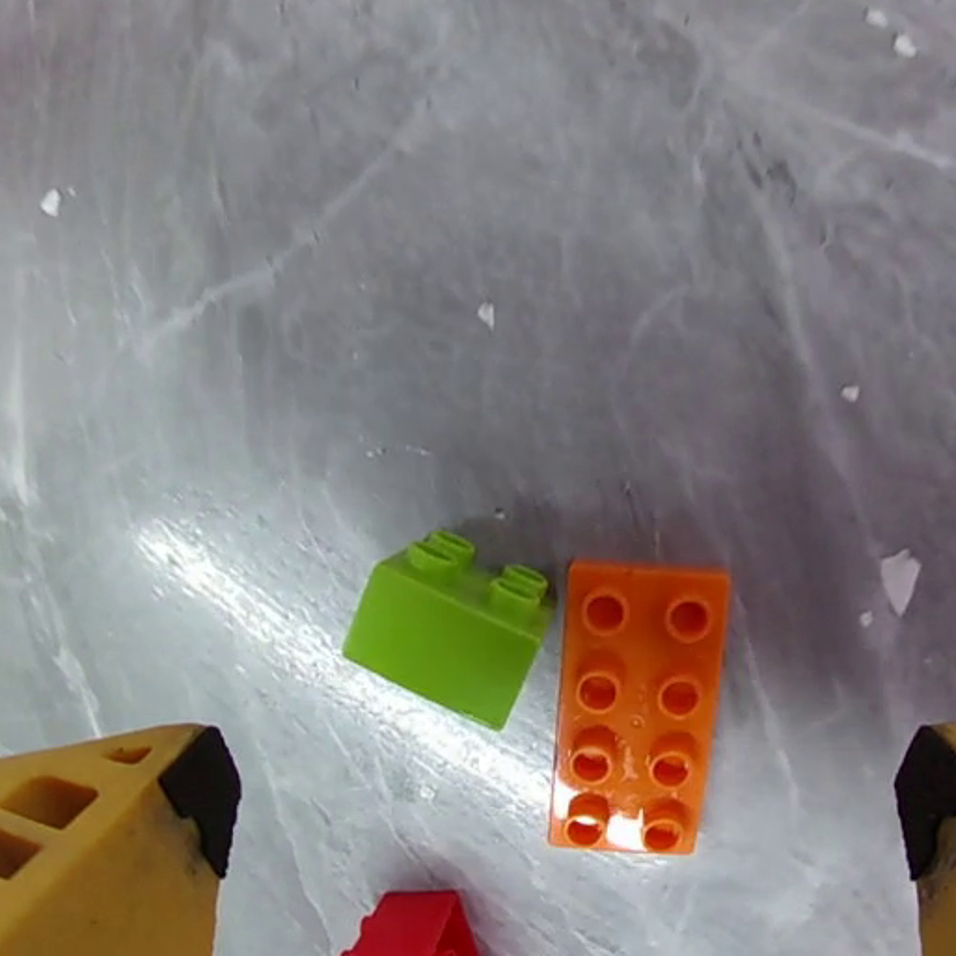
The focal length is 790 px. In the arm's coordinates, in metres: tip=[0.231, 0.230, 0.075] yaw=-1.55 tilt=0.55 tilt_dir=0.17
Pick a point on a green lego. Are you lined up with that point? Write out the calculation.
Green lego: pixel (455, 630)
Going straight down, the gripper lands at: (598, 667)
Gap right in the image ≈ -0.024 m
Gap up in the image ≈ 0.011 m
Image right, in the arm's axes = (cos(yaw), sin(yaw)) = (cos(-1.55), sin(-1.55)) = (0.021, -1.000)
Image up, in the arm's axes = (-sin(yaw), cos(yaw)) = (1.000, 0.021)
Move = gap right · image right + gap up · image up = -0.024 · (0.021, -1.000) + 0.011 · (1.000, 0.021) = (0.010, 0.024) m
Target = tip + move = (0.231, 0.230) + (0.010, 0.024) = (0.241, 0.254) m
Length of the move = √(0.010² + 0.024²) = 0.026 m
Lined up (within 0.02 m)? 0.026 ≥ 0.02, so no
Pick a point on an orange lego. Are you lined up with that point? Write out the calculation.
Orange lego: pixel (645, 627)
Going straight down, the gripper lands at: (598, 667)
Gap right in the image ≈ 0.009 m
Gap up in the image ≈ 0.008 m
Image right, in the arm's axes = (cos(yaw), sin(yaw)) = (cos(-1.55), sin(-1.55)) = (0.021, -1.000)
Image up, in the arm's axes = (-sin(yaw), cos(yaw)) = (1.000, 0.021)
Move = gap right · image right + gap up · image up = 0.009 · (0.021, -1.000) + 0.008 · (1.000, 0.021) = (0.008, -0.009) m
Target = tip + move = (0.231, 0.230) + (0.008, -0.009) = (0.239, 0.221) m
Length of the move = √(0.008² + (-0.009)²) = 0.012 m
Lined up (within 0.02 m)? 0.012 < 0.02, so yes
